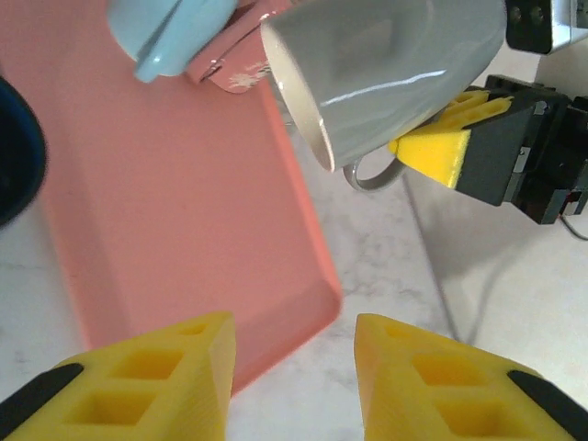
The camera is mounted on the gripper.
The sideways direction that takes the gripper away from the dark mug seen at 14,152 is right.
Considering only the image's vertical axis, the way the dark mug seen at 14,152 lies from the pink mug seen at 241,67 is down.
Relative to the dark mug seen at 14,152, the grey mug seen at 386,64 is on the right in the image.
